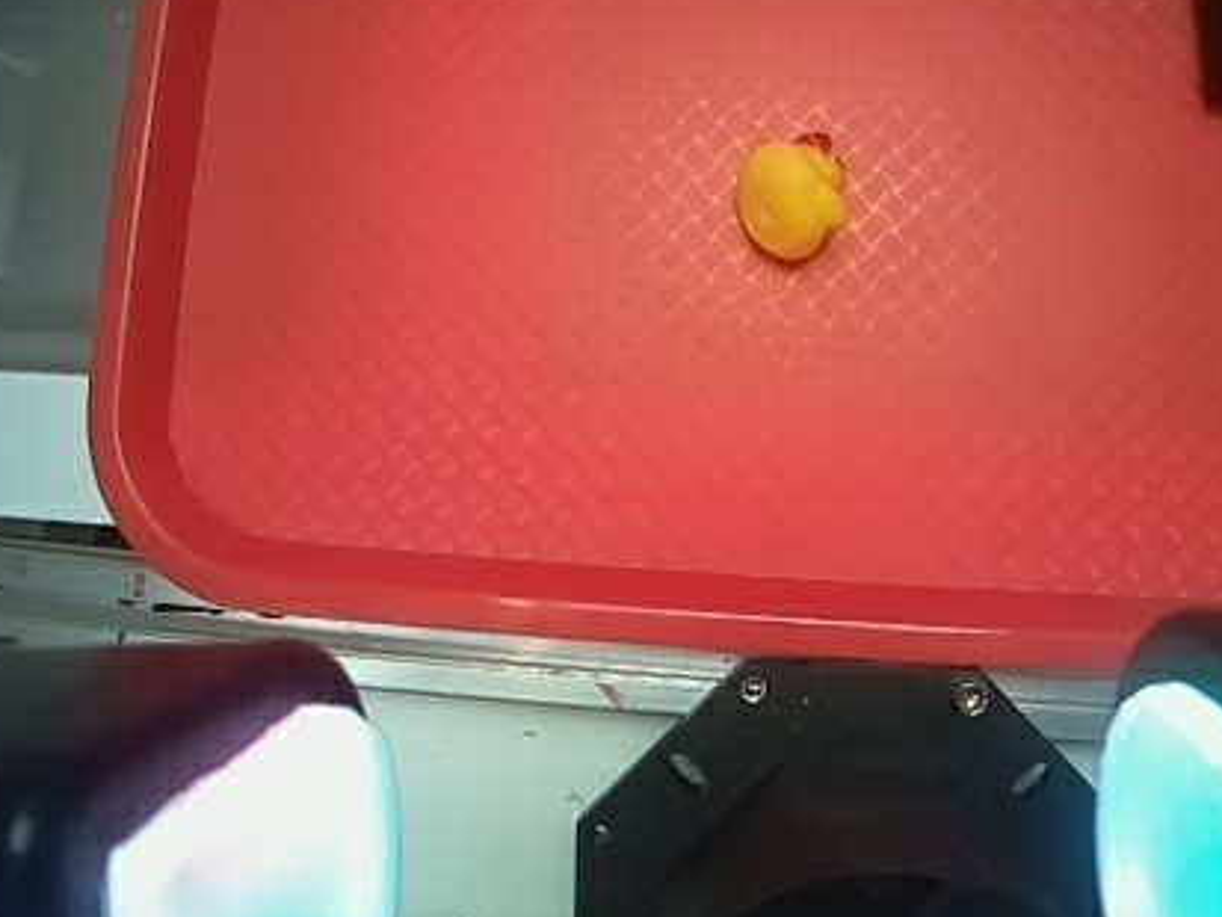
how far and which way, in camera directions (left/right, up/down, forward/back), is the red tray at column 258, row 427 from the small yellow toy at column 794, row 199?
Left 176 mm, down 73 mm and forward 11 mm.

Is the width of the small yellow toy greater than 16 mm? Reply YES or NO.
YES.

